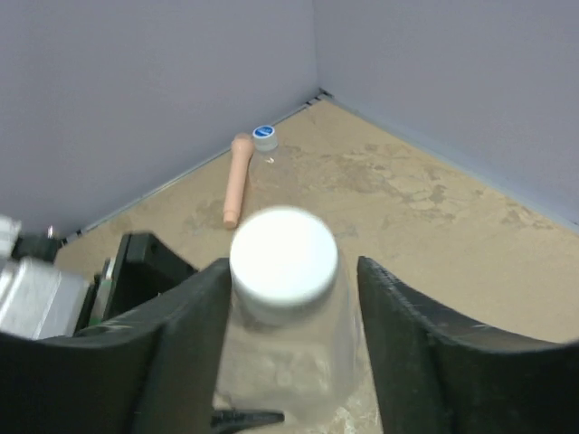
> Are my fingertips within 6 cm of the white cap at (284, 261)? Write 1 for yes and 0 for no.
1
